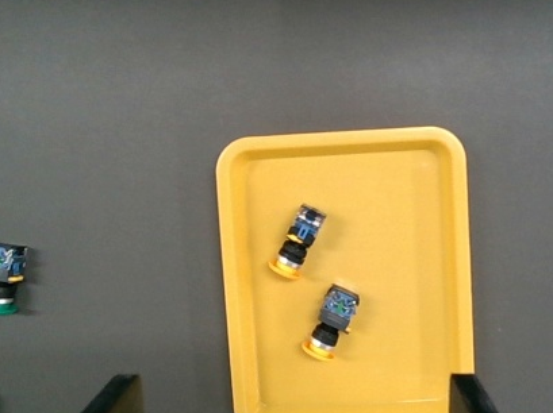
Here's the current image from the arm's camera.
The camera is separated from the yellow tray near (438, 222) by 23 inches.
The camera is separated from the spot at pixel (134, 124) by 24 inches.
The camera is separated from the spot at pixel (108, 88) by 24 inches.
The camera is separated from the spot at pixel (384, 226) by 23 inches.
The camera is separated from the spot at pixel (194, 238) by 24 inches.
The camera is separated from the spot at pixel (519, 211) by 22 inches.
